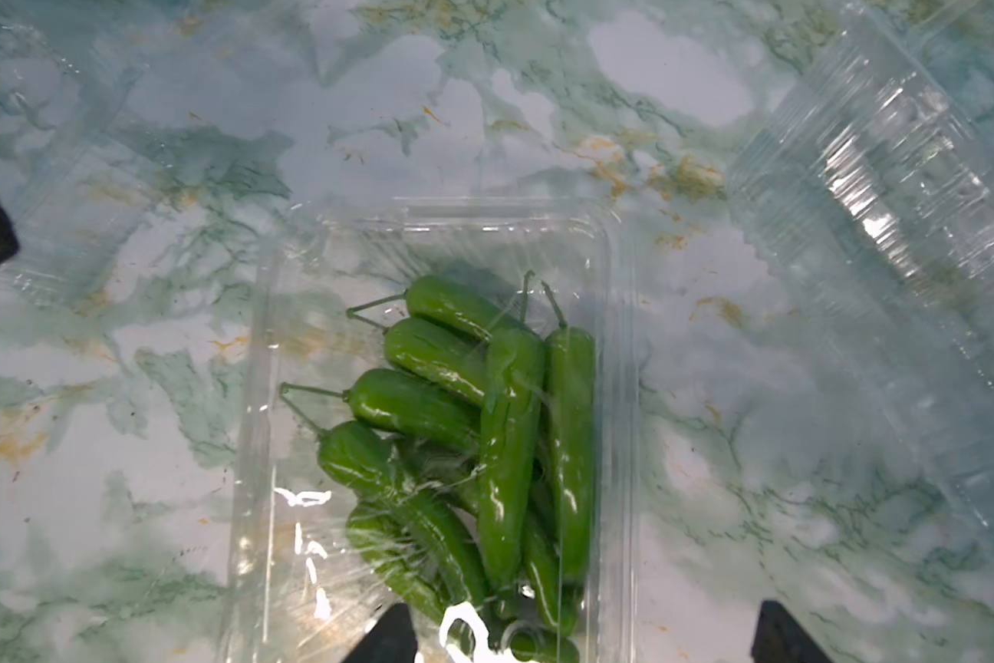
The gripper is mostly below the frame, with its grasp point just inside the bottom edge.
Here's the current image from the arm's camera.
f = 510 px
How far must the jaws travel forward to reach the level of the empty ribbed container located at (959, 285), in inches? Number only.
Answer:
5.9
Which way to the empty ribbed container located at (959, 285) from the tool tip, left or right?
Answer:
right
